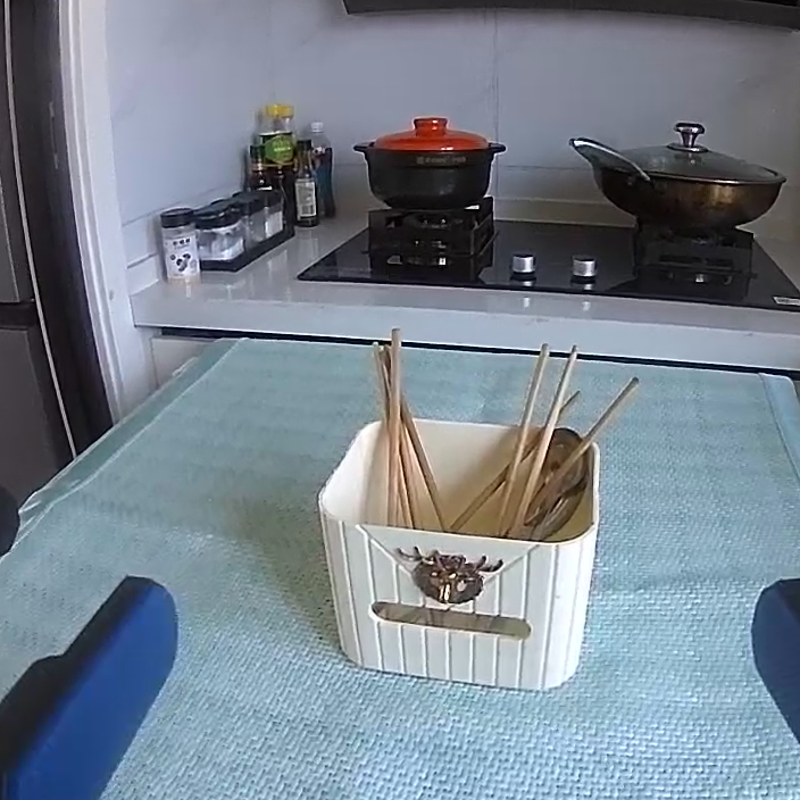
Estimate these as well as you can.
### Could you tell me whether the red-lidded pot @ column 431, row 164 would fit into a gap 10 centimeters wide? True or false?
false

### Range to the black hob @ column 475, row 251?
111.7 centimeters

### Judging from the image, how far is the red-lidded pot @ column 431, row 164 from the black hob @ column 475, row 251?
15.9 centimeters

